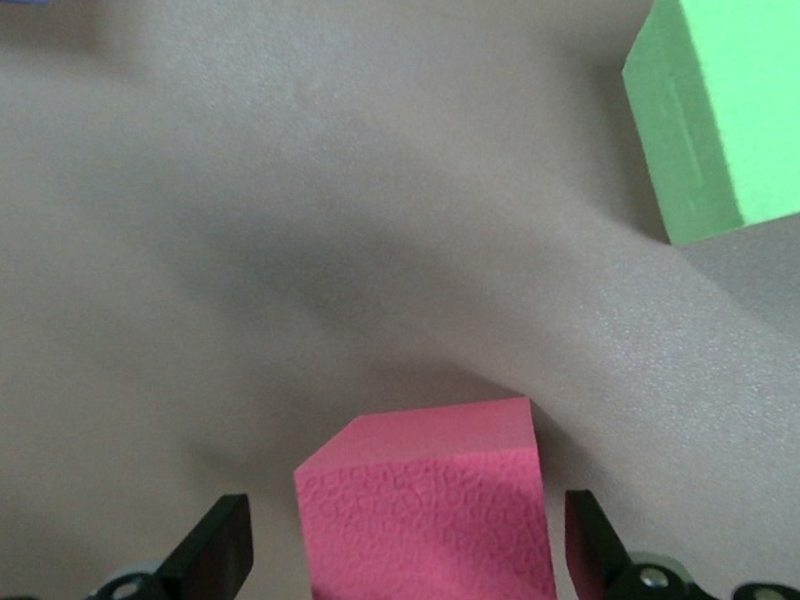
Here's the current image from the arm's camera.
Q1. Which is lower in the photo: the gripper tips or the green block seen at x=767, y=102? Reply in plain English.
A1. The gripper tips are lower in the photo.

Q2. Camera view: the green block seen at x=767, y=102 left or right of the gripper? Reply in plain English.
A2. Aligning the TCP with the green block seen at x=767, y=102 requires a shift to the right.

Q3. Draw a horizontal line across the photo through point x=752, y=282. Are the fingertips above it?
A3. Nope.

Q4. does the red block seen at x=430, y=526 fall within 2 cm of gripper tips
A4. nope

